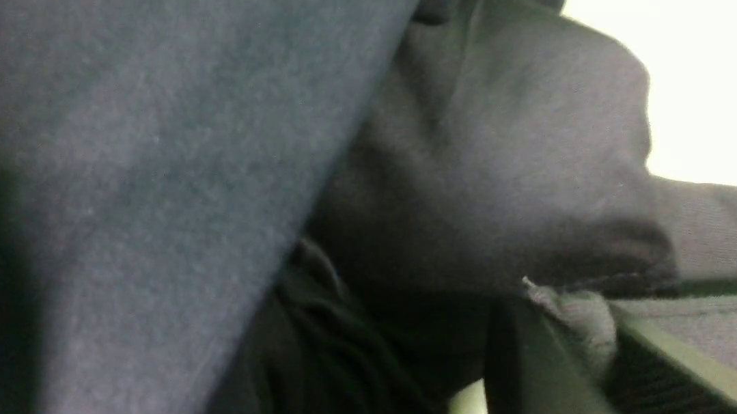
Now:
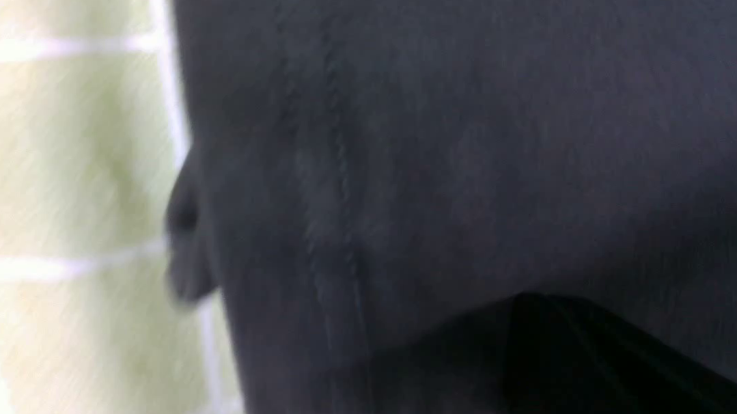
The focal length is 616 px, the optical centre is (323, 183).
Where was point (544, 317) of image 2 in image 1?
on the gripper
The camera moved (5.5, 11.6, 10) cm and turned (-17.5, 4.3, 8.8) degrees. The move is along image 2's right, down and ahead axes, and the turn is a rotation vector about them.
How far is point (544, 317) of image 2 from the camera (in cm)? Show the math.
Same point in image 1: it moves with the camera, so can't triangulate
Depth by eye: about 10.4 cm
